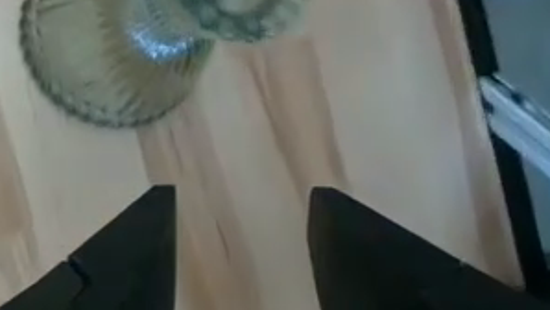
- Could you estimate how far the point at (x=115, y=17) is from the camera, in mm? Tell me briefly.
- The point at (x=115, y=17) is at a depth of 182 mm.
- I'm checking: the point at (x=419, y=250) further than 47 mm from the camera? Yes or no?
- Yes
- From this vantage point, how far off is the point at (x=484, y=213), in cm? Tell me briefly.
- The point at (x=484, y=213) sits 27.3 cm from the camera.
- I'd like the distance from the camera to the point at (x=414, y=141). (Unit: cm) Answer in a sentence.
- Looking through the camera, the point at (x=414, y=141) is about 25.2 cm away.
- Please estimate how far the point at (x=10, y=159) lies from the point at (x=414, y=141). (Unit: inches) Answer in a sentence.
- In the real scene, the point at (x=10, y=159) and the point at (x=414, y=141) are separated by 6.3 in, point to point.
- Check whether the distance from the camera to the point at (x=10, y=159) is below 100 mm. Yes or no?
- No
